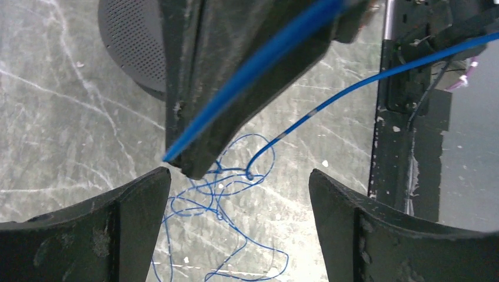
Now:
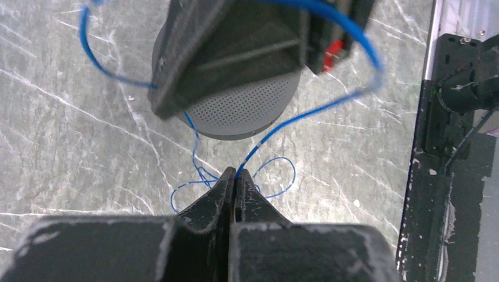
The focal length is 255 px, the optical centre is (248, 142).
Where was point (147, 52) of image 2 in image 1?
[96, 15]
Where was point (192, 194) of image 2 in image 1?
[154, 164]
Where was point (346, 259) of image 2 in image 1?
on the gripper
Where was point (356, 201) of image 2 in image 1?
[325, 161]
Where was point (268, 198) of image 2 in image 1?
[235, 163]
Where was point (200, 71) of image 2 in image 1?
moved
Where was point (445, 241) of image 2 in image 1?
[410, 194]
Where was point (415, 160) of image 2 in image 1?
[379, 118]
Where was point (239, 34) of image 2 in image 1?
moved
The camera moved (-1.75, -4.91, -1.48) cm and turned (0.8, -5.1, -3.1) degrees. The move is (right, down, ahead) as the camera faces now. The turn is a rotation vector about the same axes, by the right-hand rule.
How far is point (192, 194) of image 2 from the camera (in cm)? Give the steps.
In image 1: (154, 164)
Lens distortion: small
Without the rotation = (154, 164) rotated by (-0.8, 5.1, 3.1) degrees = (178, 163)
Shift in y = 163 - 194 = -31 px
Pixels from centre = 163 - 142 = 21 px
Depth = (focal length * move down - pixels from centre * move ahead) / shift = (255 * (-4.91) - 21 * (-1.48)) / (-31) = (-1252.05 - (-31.08)) / (-31) = -1220.97 / (-31) = 39.4 cm
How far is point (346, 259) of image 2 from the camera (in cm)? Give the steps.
In image 1: it moves with the camera, so can't triangulate
Depth ≈ 3.1 cm
